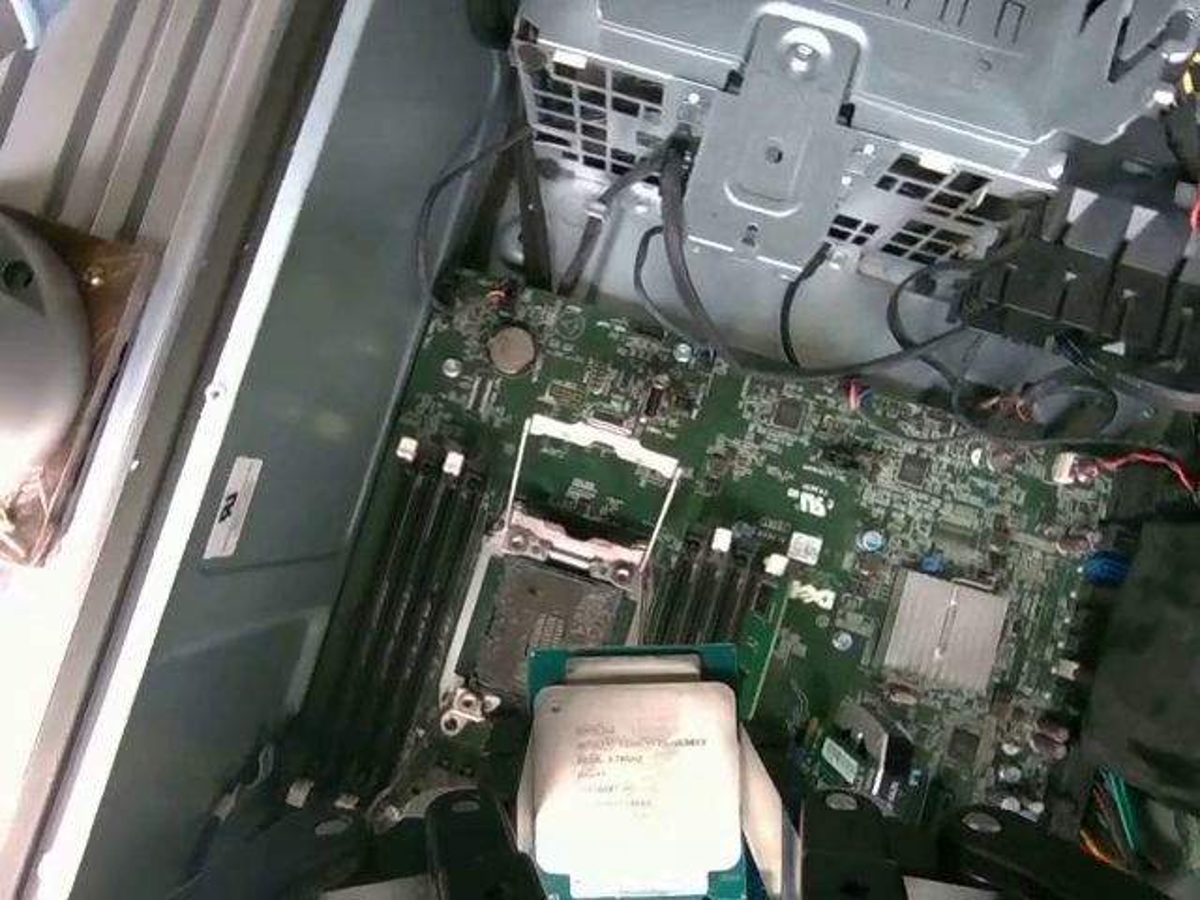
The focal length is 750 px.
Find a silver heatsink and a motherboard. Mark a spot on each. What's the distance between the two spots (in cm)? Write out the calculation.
Silver heatsink: at (944, 629), depth ≈ 30.5 cm
Motherboard: at (589, 486), depth ≈ 32.2 cm
Offset in the image plane ≈ 15.8 cm
Depth offset = 32.2 − 30.5 = 1.7 cm
Straight-line distance = √(offset in the image plane² + depth offset²) = √(15.8² + 1.7²) = 15.9 cm
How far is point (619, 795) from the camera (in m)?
0.15
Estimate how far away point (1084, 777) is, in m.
0.29
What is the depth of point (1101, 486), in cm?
31.8
